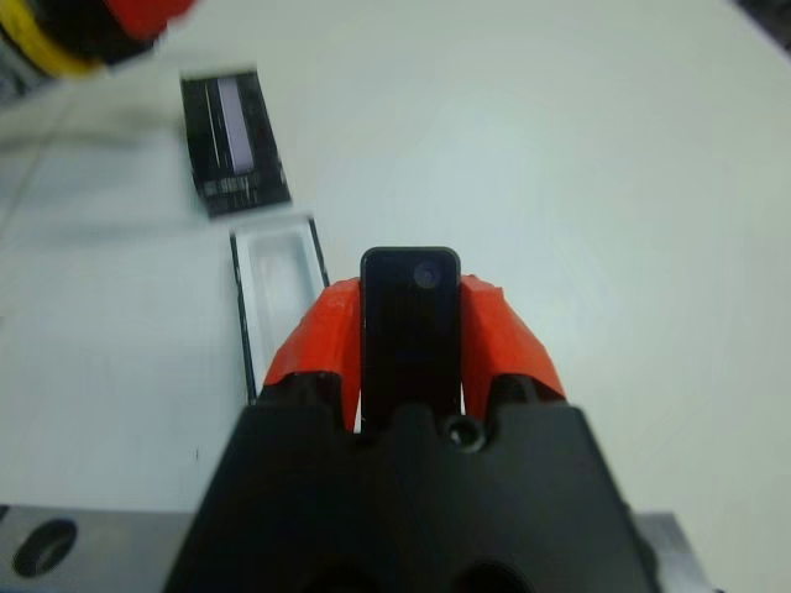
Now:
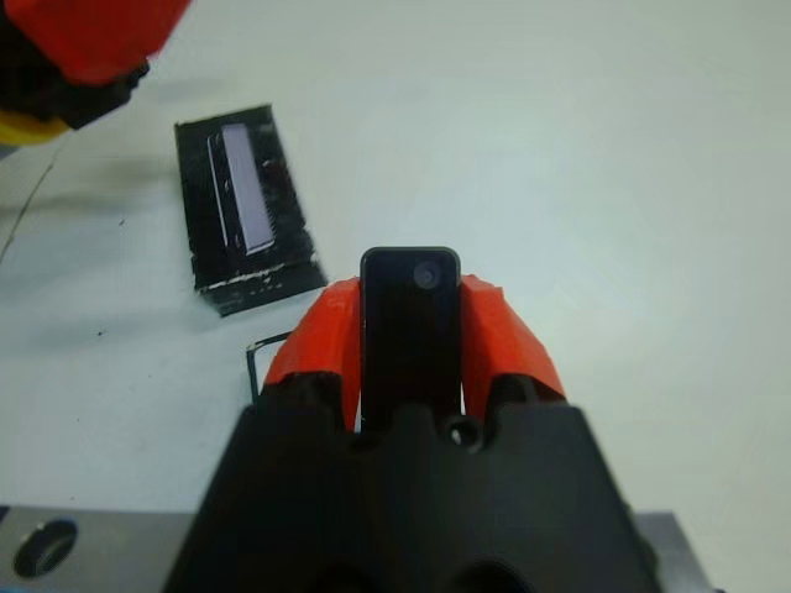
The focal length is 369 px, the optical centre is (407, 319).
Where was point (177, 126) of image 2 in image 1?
[182, 80]
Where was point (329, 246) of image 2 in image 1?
[297, 180]
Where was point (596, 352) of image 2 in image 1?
[490, 264]
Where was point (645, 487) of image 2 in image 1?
hidden
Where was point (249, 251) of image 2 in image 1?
[235, 172]
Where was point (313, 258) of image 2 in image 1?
[282, 178]
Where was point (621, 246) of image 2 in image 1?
[519, 195]
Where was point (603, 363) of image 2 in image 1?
[494, 271]
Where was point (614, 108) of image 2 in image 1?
[532, 97]
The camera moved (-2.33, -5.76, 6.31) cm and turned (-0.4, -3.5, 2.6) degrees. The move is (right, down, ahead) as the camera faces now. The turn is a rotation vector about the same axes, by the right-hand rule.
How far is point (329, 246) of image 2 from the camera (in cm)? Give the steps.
Match in image 1: (297, 180)
Lens distortion: small
Corrected for the turn = (297, 180) rotated by (0.4, 3.5, -2.6) degrees = (315, 184)
Shift in y = 184 - 246 = -62 px
Pixels from centre = 184 - 319 = -135 px
Depth = (focal length * move down - pixels from centre * move ahead) / shift = (369 * (-5.76) - (-135) * 6.31) / (-62) = (-2125.44 - (-851.85)) / (-62) = -1273.59 / (-62) = 20.5 cm
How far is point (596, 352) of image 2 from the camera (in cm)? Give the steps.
Match in image 1: (490, 264)
Lens distortion: small
Corrected for the turn = (490, 264) rotated by (0.4, 3.5, -2.6) degrees = (511, 256)
Shift in y = 256 - 352 = -96 px
Pixels from centre = 256 - 319 = -63 px
Depth = (focal length * move down - pixels from centre * move ahead) / shift = (369 * (-5.76) - (-63) * 6.31) / (-96) = (-2125.44 - (-397.53)) / (-96) = -1727.91 / (-96) = 18.0 cm
